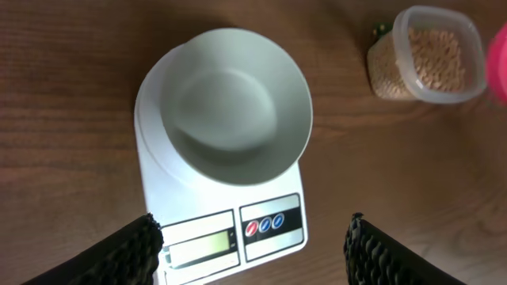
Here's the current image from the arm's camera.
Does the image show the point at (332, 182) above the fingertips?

Yes.

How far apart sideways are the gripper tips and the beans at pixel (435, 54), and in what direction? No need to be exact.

Right by 247 millimeters.

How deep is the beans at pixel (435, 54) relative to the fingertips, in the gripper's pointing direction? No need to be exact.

299 millimeters.

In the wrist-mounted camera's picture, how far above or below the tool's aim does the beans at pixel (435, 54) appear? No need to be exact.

Up by 28 millimeters.

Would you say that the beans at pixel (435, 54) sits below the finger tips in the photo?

No.

